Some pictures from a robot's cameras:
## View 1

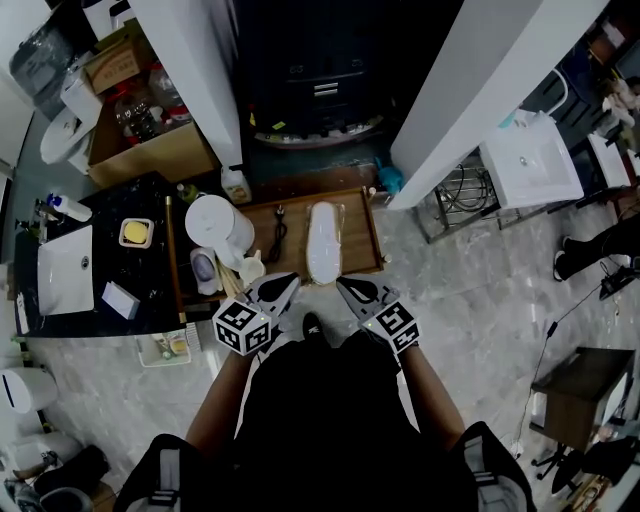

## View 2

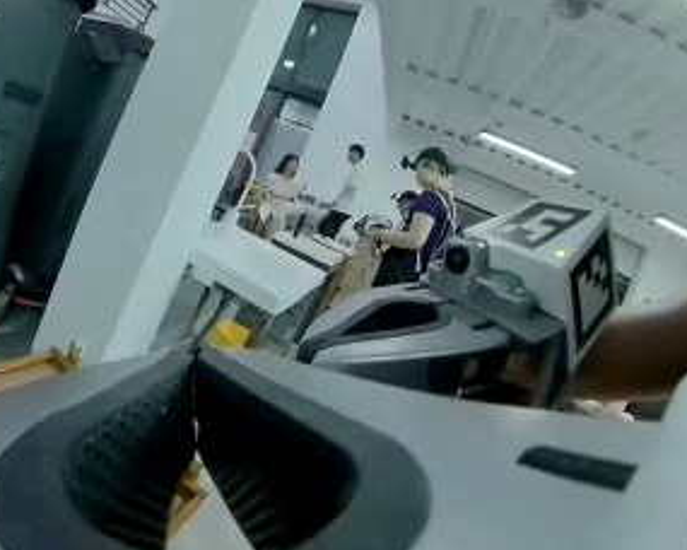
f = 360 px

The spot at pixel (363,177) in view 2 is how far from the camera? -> ~5.829 m
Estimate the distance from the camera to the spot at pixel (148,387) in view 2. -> ~0.085 m
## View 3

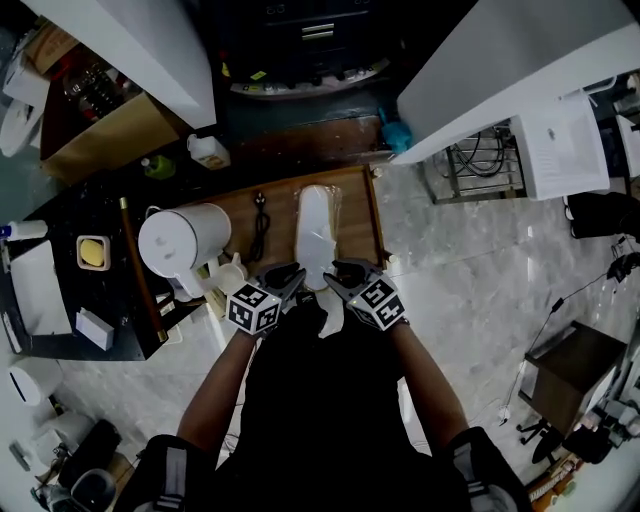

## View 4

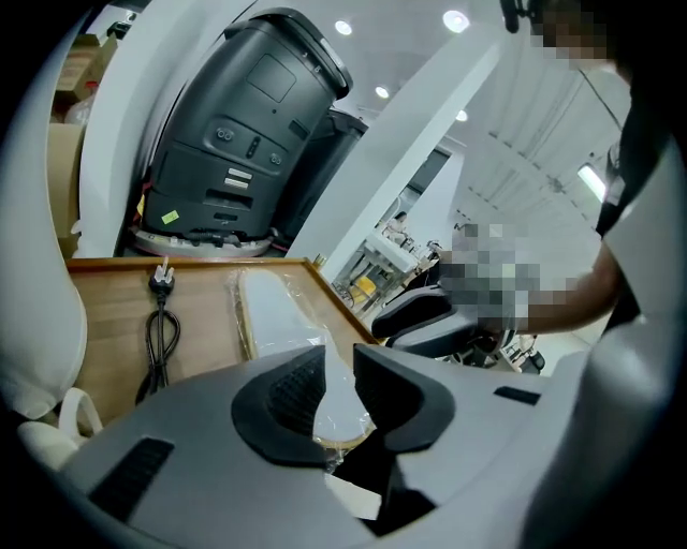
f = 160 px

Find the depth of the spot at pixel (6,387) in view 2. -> ~0.320 m
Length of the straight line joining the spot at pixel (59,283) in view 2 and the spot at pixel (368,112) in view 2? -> ~5.776 m
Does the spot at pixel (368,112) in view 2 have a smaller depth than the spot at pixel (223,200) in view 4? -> no
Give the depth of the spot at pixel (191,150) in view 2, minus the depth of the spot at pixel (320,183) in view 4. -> -0.247 m
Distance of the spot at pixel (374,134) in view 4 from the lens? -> ~0.593 m
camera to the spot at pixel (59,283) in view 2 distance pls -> ~0.751 m
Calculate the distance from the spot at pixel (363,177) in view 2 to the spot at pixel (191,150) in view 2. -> ~5.339 m
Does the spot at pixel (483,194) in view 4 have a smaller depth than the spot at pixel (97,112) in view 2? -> no
